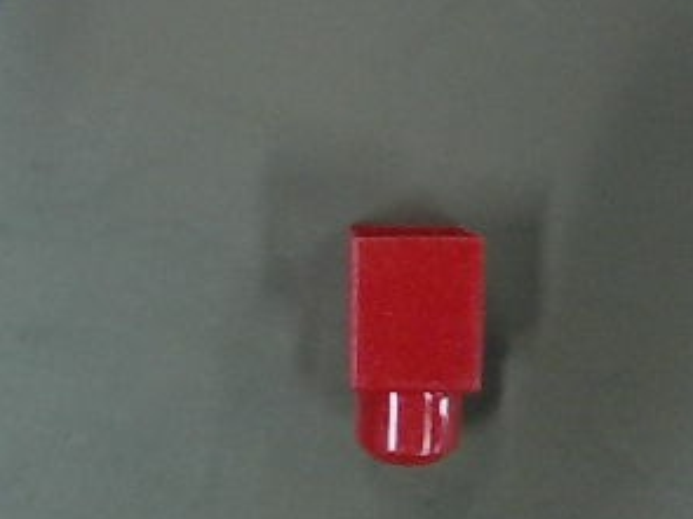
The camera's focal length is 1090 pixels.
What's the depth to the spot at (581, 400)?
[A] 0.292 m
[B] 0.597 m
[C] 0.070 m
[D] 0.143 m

A

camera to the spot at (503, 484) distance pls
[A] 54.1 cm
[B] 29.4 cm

B

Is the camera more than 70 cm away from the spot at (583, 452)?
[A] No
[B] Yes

A

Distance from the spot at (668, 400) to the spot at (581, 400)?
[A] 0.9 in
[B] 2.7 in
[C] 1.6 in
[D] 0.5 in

A

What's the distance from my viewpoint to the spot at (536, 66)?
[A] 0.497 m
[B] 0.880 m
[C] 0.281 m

C

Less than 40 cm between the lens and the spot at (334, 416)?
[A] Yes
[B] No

A

